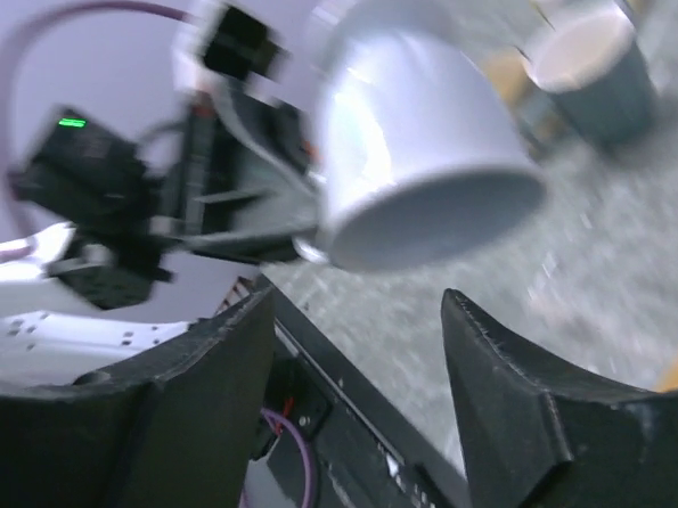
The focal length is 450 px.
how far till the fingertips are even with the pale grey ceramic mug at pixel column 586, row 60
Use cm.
27.6cm in the pointing direction.
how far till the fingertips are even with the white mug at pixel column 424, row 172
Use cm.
2.0cm in the pointing direction.
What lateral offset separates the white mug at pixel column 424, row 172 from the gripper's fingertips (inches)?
From here, 0.8in right.
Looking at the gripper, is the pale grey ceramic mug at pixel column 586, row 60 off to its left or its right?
Going by the photo, right.
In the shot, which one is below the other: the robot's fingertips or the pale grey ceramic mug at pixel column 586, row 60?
The robot's fingertips appear below the pale grey ceramic mug at pixel column 586, row 60 in the shot.
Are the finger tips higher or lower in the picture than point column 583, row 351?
In the picture, the finger tips appear higher than point column 583, row 351.
